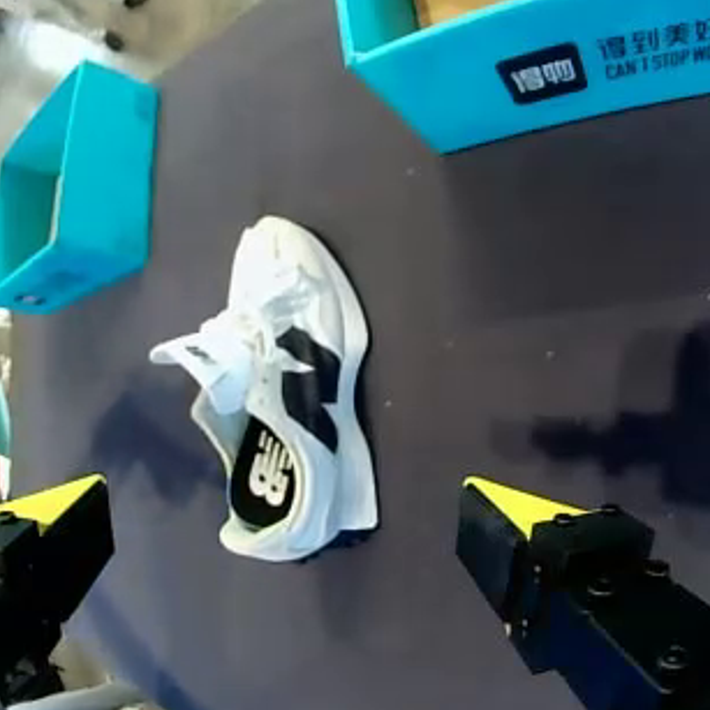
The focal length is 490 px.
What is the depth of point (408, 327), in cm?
38.0
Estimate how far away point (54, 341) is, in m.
0.81
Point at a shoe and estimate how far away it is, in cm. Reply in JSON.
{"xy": [271, 364], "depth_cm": 34.8}
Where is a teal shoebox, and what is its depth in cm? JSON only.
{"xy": [620, 54], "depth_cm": 21.9}
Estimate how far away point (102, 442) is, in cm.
65.8
